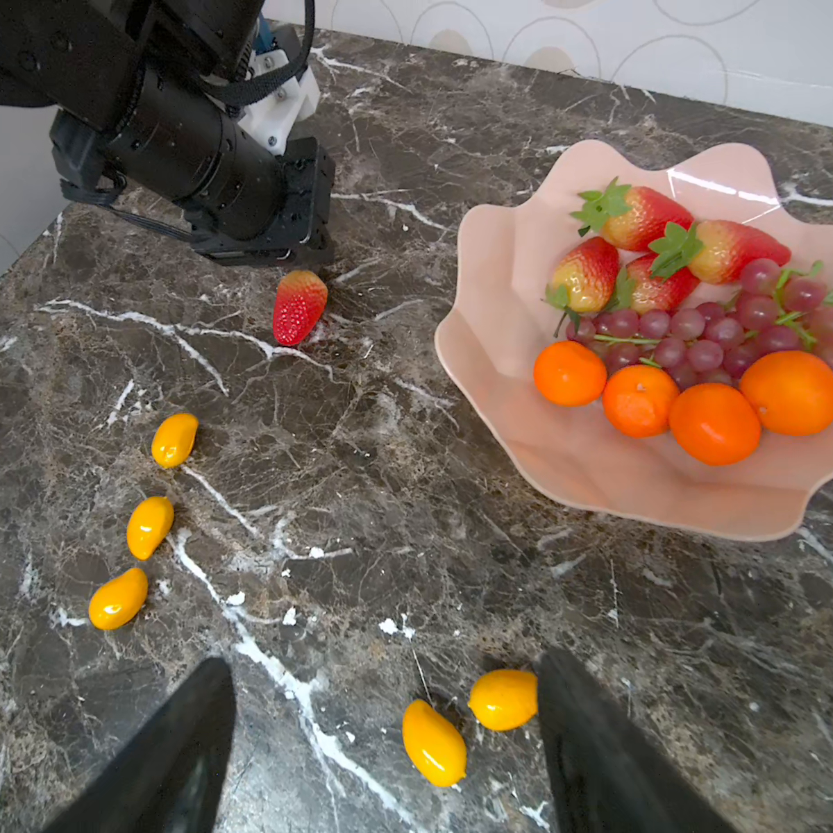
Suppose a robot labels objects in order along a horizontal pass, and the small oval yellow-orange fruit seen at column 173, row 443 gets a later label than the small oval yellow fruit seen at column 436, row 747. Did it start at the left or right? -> Right.
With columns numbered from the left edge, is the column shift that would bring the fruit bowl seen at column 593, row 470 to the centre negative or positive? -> Negative.
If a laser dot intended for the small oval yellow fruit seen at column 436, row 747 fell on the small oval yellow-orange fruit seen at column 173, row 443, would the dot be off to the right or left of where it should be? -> Left.
